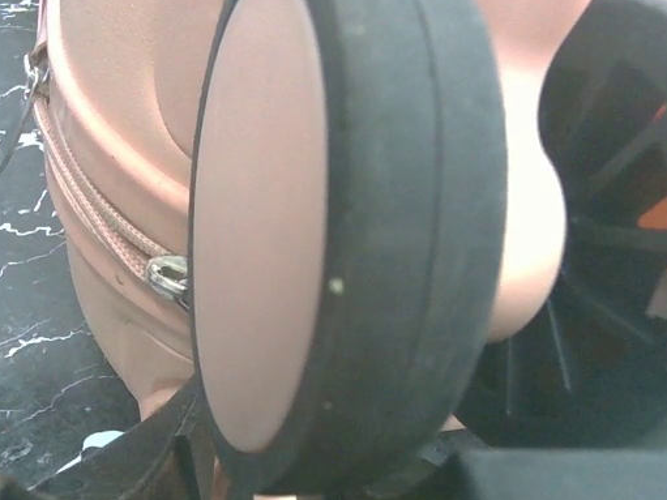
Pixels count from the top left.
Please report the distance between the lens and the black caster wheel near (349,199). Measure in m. 0.053 m.
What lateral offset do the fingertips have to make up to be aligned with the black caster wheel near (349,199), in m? Right: 0.010 m.
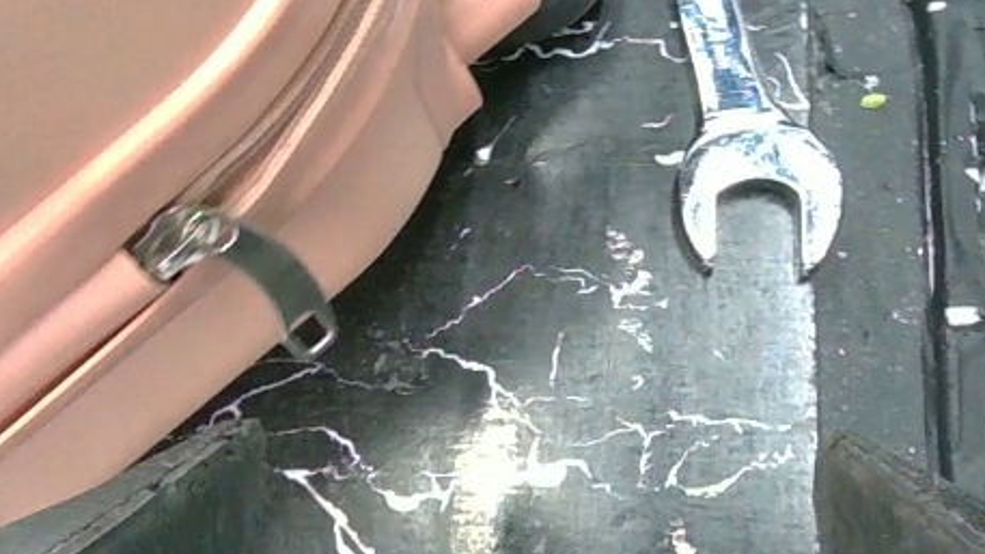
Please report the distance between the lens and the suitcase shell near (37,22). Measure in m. 0.138 m.
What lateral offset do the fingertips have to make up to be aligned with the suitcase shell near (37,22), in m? Left: 0.074 m.
